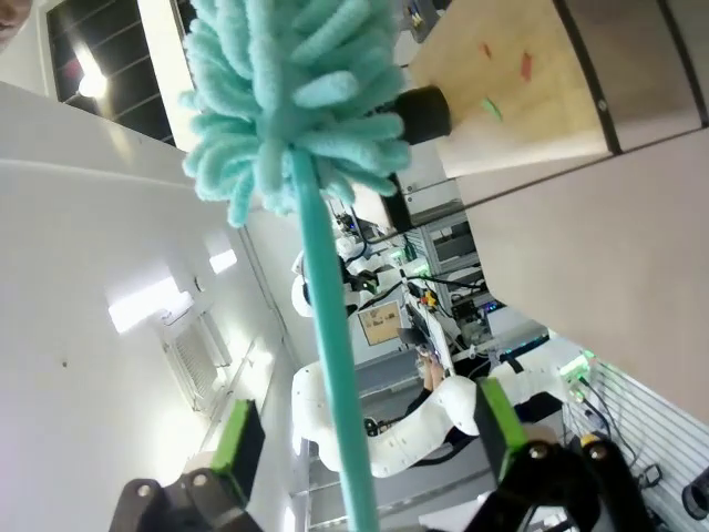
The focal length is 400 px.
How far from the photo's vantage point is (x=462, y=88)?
0.453 meters

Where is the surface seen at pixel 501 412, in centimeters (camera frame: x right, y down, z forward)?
(5.0, 4.3, 11.7)

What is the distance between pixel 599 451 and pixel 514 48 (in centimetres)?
35.1

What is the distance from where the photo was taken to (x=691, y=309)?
1.224 ft

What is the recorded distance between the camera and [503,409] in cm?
11.9

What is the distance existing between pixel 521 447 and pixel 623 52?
468 mm

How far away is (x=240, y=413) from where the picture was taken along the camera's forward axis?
0.132 meters

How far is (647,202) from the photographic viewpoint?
418 mm

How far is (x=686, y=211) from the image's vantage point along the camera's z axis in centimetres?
33.8

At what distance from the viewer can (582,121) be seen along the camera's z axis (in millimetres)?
261

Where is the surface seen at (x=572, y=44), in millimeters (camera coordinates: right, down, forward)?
(169, -172, 229)

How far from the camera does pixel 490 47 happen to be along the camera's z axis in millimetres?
349

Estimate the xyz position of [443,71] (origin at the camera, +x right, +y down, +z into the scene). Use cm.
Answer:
(13.6, -28.1, 48.9)

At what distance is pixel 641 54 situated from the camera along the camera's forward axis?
0.987ft
